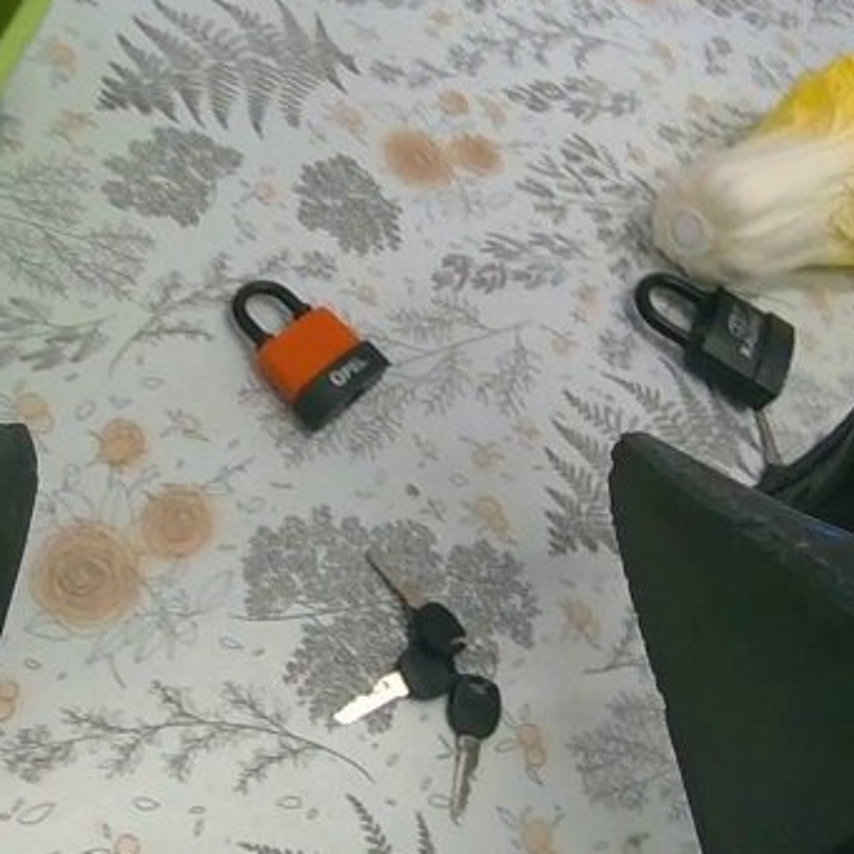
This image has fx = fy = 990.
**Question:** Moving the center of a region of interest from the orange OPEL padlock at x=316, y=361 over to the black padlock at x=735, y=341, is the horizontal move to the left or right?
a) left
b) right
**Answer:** b

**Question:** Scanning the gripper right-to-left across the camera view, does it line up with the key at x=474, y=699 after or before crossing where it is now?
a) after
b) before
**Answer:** b

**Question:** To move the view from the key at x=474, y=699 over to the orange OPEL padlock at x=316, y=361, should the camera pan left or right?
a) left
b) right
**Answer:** a

